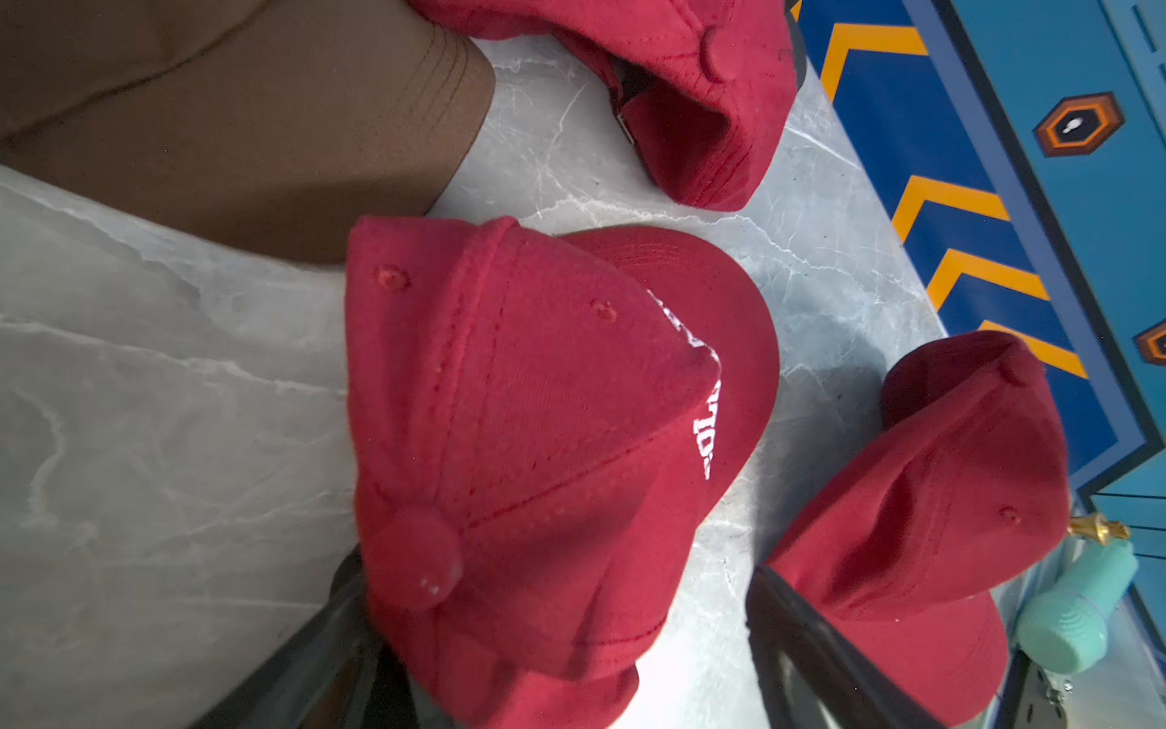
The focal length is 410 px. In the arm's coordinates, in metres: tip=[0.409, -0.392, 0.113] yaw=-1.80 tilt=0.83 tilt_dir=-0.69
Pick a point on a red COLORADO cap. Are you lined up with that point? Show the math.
Red COLORADO cap: at (556, 426)
Spot straight below the gripper: (476, 534)
Error right in the image ~ -0.010 m (measured in the arm's xy plane; from this camera angle, the point appears right of the landing spot)
Error up in the image ~ 0.034 m
Image right, in the arm's axes = (cos(yaw), sin(yaw)) = (cos(-1.80), sin(-1.80)) = (-0.227, -0.974)
Image up, in the arm's axes = (-sin(yaw), cos(yaw)) = (0.974, -0.227)
Move = error right * image right + error up * image up = -0.010 * (-0.227, -0.974) + 0.034 * (0.974, -0.227) = (0.035, 0.002) m
Goal = tip + move = (0.409, -0.392) + (0.035, 0.002) = (0.444, -0.390) m
Distance to move = sqrt(0.035**2 + 0.002**2) = 0.035 m
Lined up (within 0.02 m)? 0.035 >= 0.02, so no
